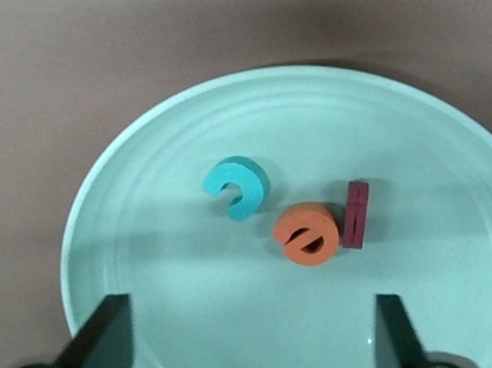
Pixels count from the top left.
the green plate @ (252, 341) distance along gripper axis (cm) = 6.4
planar gripper move to the green plate @ (252, 341) (cm; use signs: + is right and down) = [-0.5, +4.3]
